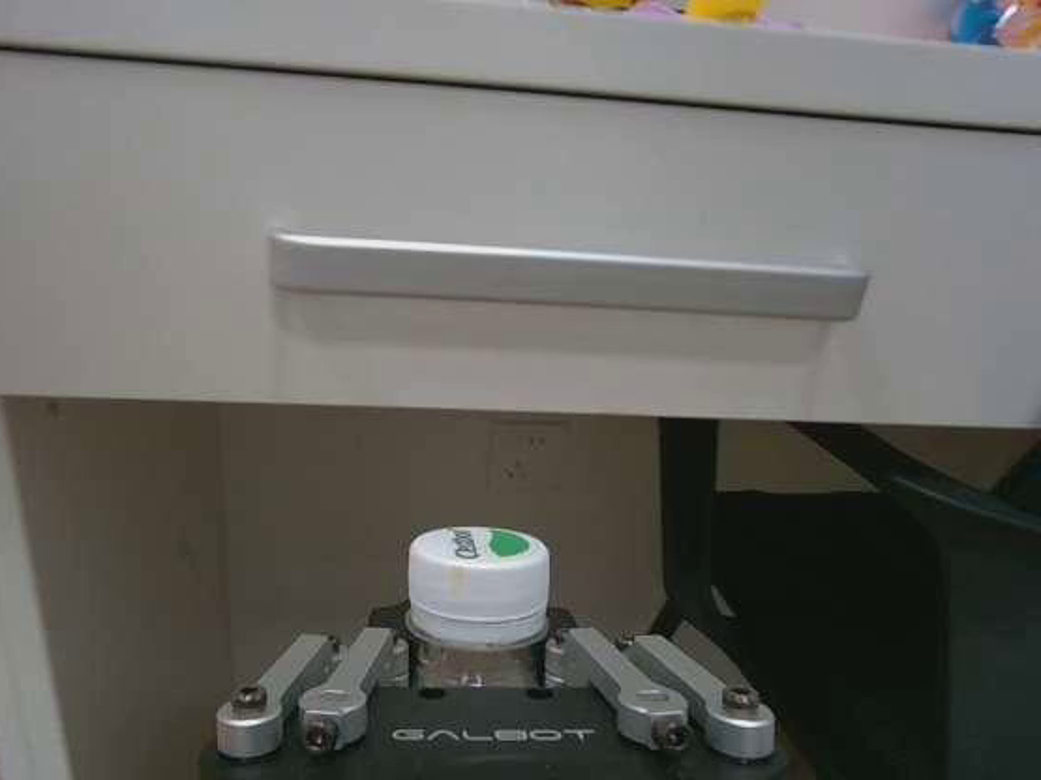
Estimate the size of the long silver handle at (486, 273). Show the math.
Real span: about 22.1 cm
Edge pixels: (271, 260), (861, 298)
Apparent span = sqrt((861 - 271)^2 + (298 - 260)^2) = 591 px
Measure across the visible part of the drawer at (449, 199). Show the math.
Real span: about 11.4 cm
Edge pixels: (442, 405), (454, 88)
Apparent span = sqrt((454 - 442)^2 + (405 - 88)^2) = 317 px
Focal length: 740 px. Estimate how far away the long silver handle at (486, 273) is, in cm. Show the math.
Distance from the camera = focal length * real span / apparent span = 740 * 22.1 / 591 = 27.7 cm
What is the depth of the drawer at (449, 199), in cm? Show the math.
Distance from the camera = focal length * real span / apparent span = 740 * 11.4 / 317 = 26.6 cm
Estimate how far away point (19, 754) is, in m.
0.339
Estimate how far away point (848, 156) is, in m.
0.266
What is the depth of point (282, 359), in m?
0.275
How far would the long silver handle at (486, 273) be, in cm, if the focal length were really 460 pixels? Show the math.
Distance from the camera = focal length * real span / apparent span = 460 * 22.1 / 591 = 17.2 cm
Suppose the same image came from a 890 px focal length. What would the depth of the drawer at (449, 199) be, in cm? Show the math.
Distance from the camera = focal length * real span / apparent span = 890 * 11.4 / 317 = 32.0 cm
